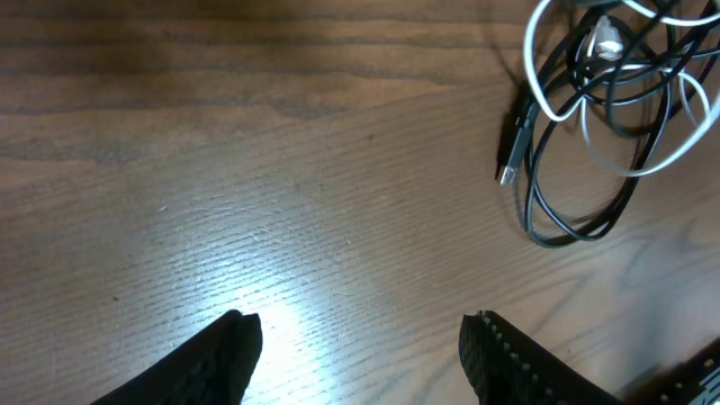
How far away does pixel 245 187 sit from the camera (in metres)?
0.182

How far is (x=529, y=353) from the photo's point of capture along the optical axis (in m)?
0.072

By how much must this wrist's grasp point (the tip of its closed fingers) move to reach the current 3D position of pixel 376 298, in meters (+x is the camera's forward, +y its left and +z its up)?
(0.135, -0.009, -0.026)

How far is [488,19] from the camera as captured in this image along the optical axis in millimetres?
220

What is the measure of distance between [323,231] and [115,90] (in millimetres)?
116

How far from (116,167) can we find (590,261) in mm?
351

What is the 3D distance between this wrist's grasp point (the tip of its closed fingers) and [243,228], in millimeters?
110

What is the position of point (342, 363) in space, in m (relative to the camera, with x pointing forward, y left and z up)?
(0.230, 0.013, -0.101)

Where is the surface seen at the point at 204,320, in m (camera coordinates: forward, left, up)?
(0.187, 0.082, -0.060)

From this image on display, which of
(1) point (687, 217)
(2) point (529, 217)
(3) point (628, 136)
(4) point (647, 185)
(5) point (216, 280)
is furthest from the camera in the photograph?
(1) point (687, 217)

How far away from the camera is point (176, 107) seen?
0.528ft

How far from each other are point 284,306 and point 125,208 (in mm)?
93

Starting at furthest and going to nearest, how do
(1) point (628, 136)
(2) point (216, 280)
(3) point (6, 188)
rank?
(1) point (628, 136) > (2) point (216, 280) > (3) point (6, 188)

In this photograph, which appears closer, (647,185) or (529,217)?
(529,217)

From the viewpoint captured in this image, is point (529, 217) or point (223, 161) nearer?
point (223, 161)

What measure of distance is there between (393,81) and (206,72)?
96 mm

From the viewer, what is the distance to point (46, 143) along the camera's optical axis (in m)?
0.145

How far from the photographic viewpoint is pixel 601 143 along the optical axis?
0.948 feet

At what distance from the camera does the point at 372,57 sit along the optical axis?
19.4 centimetres

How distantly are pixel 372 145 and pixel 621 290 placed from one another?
306 mm

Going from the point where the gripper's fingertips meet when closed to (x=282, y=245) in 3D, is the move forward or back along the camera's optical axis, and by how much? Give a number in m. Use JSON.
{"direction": "forward", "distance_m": 0.101}

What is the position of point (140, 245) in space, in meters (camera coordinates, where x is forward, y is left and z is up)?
(0.167, 0.103, -0.020)

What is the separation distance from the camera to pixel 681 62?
274mm

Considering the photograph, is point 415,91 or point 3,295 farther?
point 415,91

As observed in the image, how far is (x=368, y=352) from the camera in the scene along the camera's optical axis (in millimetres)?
237

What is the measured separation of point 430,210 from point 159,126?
15.6cm

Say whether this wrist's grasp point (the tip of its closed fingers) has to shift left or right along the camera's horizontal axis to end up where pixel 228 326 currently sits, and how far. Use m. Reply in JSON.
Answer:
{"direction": "left", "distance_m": 0.030}
